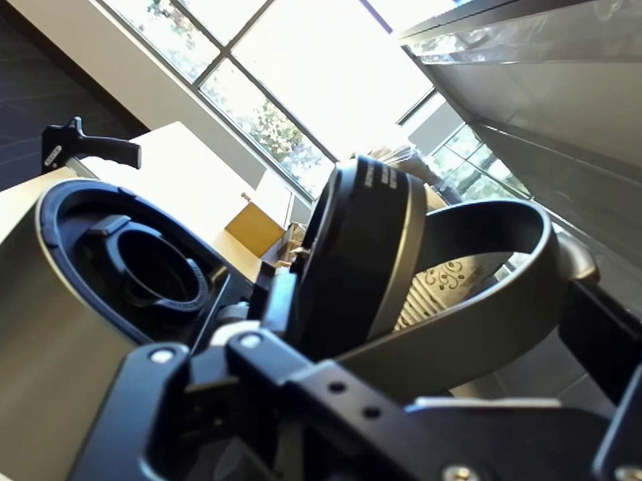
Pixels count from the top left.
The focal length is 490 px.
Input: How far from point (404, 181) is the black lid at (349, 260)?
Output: 4.9 cm.
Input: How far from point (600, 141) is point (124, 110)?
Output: 365.1 cm.
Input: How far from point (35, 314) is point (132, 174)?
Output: 79.9 cm.
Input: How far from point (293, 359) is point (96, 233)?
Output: 15.4 cm.
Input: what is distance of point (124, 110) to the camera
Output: 375.3 cm.
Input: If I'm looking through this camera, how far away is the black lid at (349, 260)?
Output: 19.2 cm.
